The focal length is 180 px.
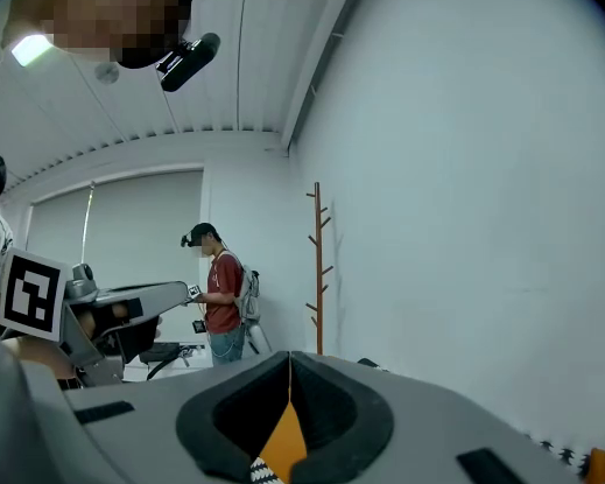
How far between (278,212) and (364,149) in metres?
1.24

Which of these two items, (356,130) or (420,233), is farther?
(356,130)

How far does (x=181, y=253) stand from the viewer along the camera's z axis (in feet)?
5.67

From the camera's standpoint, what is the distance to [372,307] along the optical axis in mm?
831

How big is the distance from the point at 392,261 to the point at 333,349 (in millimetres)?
853

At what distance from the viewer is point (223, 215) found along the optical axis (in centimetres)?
178.5

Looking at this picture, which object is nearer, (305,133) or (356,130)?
(356,130)

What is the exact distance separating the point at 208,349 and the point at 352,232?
1.81m

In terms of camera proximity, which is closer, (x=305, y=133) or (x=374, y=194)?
(x=374, y=194)

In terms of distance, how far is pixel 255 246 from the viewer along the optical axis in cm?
180.6

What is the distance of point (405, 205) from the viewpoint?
2.167 feet

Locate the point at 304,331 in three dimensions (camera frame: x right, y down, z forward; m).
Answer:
(0.033, 0.958, 1.728)

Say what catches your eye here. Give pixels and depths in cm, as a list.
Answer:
- wooden coat rack [319,267]: 105.0 cm

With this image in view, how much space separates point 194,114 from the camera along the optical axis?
5.194 ft

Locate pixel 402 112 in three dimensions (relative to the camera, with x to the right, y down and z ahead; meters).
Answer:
(0.425, -0.554, 0.616)

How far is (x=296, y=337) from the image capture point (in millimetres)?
1706

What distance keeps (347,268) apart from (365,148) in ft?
2.27

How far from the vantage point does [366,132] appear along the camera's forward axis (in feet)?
2.82
